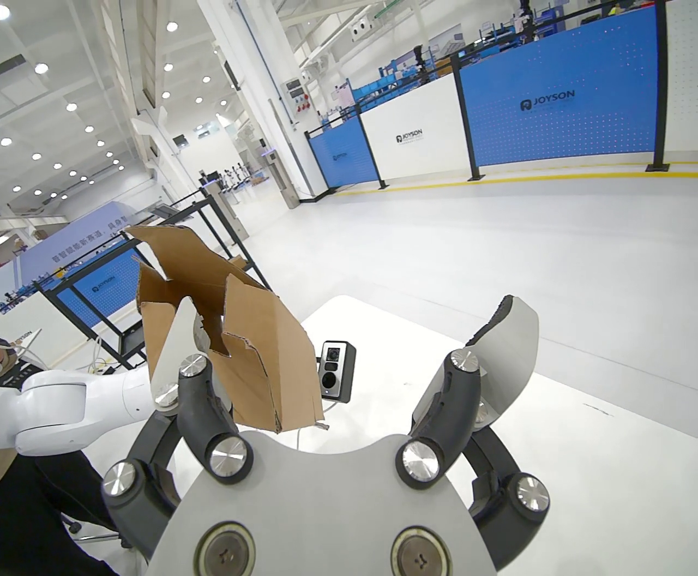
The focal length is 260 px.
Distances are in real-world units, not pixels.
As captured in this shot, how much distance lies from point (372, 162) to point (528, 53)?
202.1cm

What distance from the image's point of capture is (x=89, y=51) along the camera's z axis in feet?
11.217

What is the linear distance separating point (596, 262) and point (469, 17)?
177.54 inches

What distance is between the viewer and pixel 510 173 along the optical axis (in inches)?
92.83

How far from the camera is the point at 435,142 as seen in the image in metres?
2.748

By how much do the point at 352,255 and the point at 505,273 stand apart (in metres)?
1.265

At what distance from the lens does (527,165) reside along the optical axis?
2.202 meters

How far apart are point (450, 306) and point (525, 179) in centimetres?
165.0

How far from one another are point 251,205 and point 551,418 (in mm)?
5658

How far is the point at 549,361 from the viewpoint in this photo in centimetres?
96.2

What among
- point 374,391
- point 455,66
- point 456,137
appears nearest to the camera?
point 374,391

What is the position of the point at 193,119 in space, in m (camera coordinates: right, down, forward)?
(-2.717, -3.291, 5.123)

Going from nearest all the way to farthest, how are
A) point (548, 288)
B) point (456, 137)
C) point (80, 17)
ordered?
point (548, 288), point (456, 137), point (80, 17)

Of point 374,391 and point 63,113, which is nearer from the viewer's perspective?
point 374,391

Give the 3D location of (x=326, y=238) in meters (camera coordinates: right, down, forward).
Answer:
(-0.065, -0.505, 2.998)

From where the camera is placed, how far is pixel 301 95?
3835 mm

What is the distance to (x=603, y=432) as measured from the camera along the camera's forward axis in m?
0.298

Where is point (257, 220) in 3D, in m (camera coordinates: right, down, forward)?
(-1.443, -1.212, 5.105)

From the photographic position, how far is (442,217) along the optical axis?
87.91 inches

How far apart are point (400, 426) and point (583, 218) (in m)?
1.898

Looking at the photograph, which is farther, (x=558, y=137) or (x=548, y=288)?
(x=558, y=137)

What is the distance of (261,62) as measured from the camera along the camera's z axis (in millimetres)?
3462

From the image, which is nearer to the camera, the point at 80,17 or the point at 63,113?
the point at 80,17
